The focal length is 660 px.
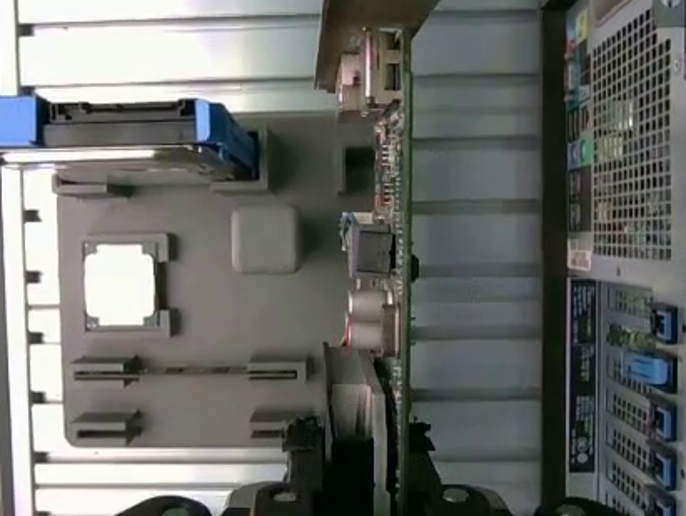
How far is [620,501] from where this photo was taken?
0.379 metres

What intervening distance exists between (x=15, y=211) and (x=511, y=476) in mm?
364

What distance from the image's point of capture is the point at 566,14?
0.393 metres

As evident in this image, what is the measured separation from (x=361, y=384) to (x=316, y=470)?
2.1 centimetres

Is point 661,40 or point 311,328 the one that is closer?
point 661,40

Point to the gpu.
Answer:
[384, 184]

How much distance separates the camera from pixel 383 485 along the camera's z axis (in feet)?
0.403

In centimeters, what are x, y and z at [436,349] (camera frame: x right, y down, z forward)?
(5.9, 5.9, 42.2)

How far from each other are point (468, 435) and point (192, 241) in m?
0.215

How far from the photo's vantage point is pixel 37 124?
259mm

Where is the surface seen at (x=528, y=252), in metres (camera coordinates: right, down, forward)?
(0.116, -0.003, 0.417)

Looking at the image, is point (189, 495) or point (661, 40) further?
point (189, 495)

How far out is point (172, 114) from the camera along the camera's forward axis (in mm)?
263

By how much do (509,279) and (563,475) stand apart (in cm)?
12.5

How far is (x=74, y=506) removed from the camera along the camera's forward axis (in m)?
0.429

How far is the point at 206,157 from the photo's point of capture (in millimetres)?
282

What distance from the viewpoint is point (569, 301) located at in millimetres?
403

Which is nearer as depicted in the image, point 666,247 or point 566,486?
point 666,247
